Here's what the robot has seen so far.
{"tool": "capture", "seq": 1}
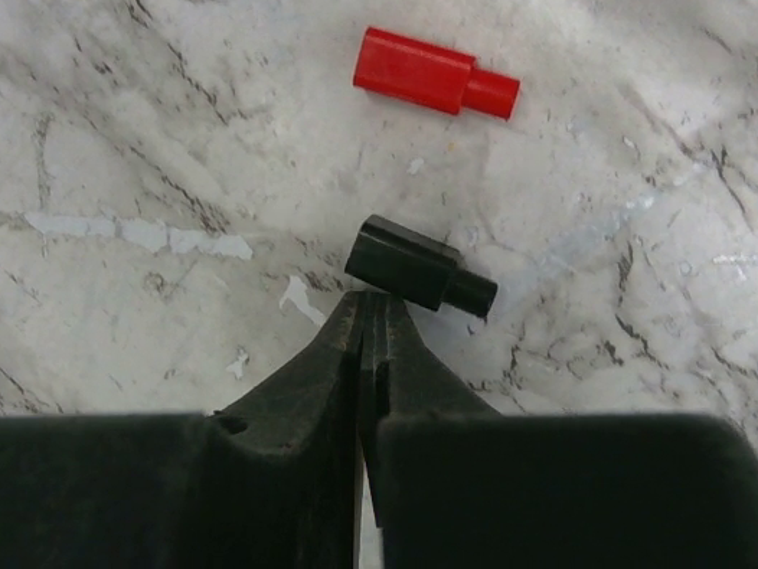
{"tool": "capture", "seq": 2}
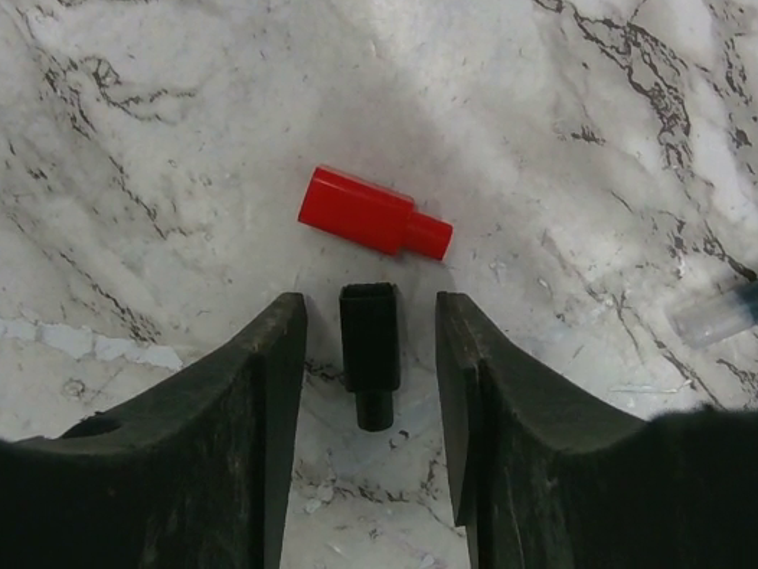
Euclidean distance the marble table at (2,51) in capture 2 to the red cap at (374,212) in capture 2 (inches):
4
